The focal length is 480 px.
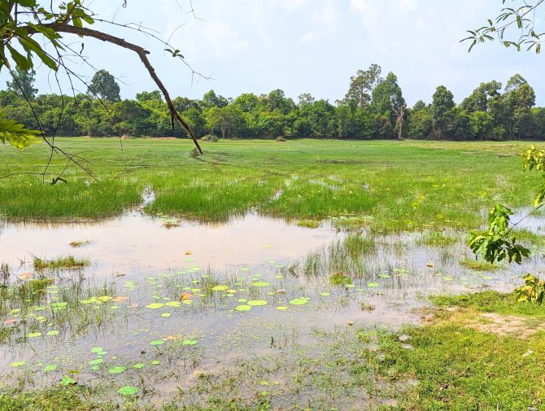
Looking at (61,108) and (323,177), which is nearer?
(61,108)

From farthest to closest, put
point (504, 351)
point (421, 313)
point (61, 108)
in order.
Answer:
point (421, 313), point (504, 351), point (61, 108)

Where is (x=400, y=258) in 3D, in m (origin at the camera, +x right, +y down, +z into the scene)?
(2.37, 0.97, 8.95)

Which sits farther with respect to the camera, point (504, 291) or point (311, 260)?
point (311, 260)

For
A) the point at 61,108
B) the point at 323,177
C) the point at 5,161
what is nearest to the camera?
the point at 61,108

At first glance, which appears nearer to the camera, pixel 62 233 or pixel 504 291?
pixel 504 291

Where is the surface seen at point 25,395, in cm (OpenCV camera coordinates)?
(-206, 159, 416)

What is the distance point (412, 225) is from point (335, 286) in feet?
16.8

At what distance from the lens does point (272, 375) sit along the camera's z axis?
4595 millimetres

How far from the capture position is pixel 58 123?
2.02m

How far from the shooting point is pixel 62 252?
30.2 ft

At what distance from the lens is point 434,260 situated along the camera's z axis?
8777 mm

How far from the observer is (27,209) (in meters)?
12.9

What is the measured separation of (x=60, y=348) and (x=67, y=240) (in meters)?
5.62

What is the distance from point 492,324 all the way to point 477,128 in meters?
80.2

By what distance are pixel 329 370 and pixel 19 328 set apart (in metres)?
3.55

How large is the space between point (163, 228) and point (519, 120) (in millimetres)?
79086

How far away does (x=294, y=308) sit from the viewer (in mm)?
6406

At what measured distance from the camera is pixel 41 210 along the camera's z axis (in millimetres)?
12942

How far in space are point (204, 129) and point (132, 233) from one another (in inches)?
2404

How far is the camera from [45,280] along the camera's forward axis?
7.41 m

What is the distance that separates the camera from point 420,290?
7.17 metres

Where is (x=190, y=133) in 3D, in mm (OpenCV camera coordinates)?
(-318, -281, 1889)
